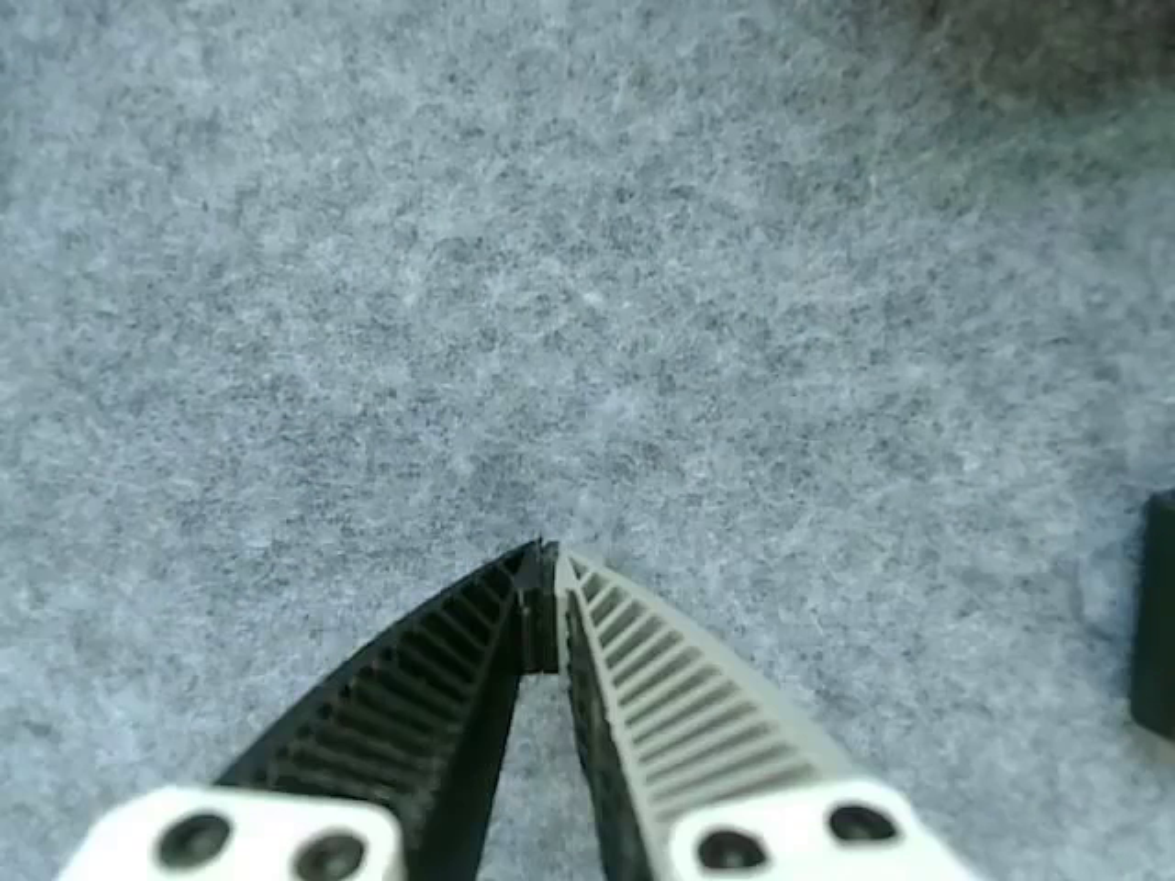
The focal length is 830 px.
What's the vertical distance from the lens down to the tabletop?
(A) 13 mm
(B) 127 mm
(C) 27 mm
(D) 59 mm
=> B
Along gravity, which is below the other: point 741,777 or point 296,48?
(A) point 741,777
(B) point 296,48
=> B
